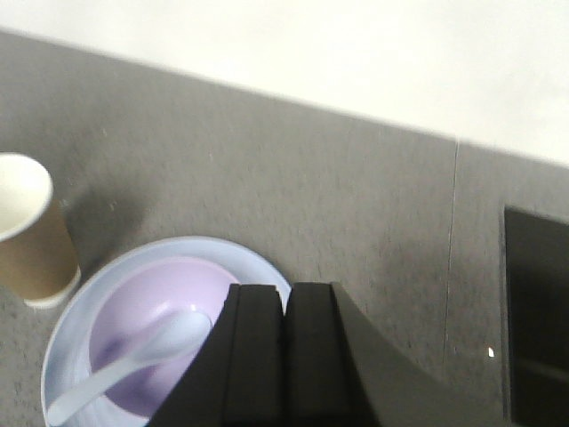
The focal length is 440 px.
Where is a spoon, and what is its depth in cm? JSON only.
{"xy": [182, 334], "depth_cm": 41.1}
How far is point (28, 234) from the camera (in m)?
0.348
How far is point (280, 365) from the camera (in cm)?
8.4
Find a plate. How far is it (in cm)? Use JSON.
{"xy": [66, 362], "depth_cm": 38.4}
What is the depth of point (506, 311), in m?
0.457
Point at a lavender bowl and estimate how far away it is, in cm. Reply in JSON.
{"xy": [171, 285], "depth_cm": 41.3}
